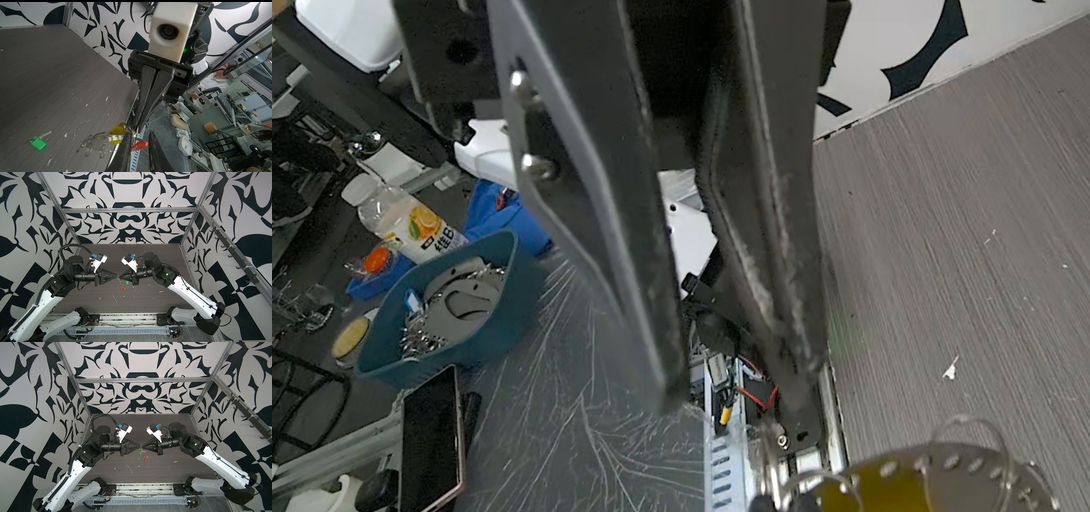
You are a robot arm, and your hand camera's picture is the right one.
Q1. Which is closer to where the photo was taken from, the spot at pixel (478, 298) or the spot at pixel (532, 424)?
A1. The spot at pixel (532, 424).

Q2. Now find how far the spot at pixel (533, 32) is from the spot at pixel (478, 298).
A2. Roughly 778 millimeters.

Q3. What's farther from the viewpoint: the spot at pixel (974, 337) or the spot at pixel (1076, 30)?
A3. The spot at pixel (1076, 30).

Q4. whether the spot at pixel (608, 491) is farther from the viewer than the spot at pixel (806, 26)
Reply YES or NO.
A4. YES.

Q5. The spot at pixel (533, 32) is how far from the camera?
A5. Roughly 99 millimeters.

